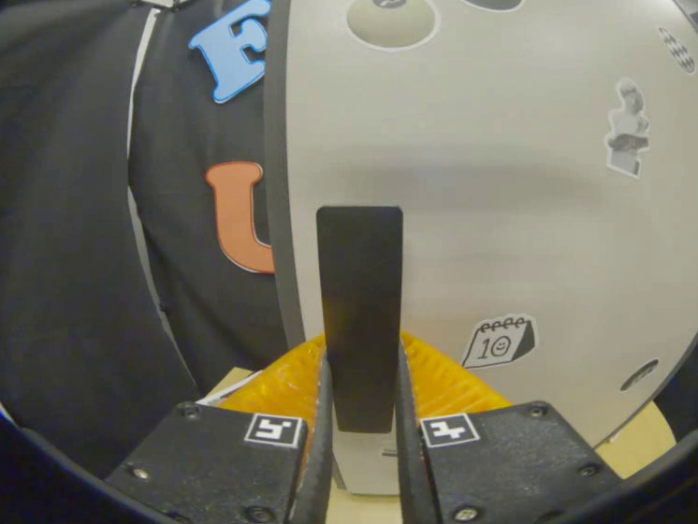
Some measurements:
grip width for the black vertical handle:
28 mm
